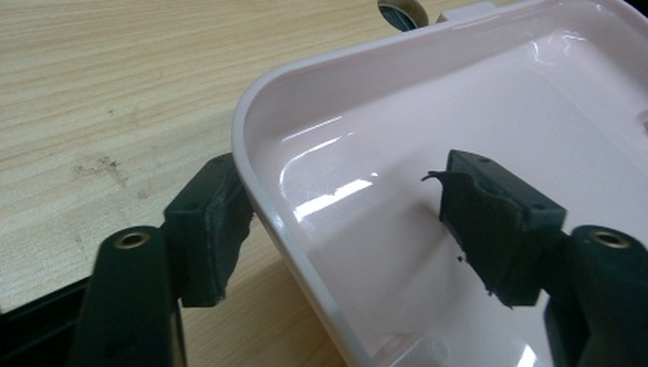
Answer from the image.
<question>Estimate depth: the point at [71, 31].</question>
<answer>18 centimeters</answer>
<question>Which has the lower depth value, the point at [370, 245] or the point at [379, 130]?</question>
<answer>The point at [370, 245]</answer>
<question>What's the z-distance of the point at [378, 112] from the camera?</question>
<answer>16 centimeters</answer>
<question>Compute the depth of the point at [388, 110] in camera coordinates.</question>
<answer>16 centimeters</answer>
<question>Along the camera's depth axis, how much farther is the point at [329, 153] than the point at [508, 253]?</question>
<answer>6 centimeters</answer>
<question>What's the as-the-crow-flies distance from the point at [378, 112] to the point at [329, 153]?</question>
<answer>4 centimeters</answer>
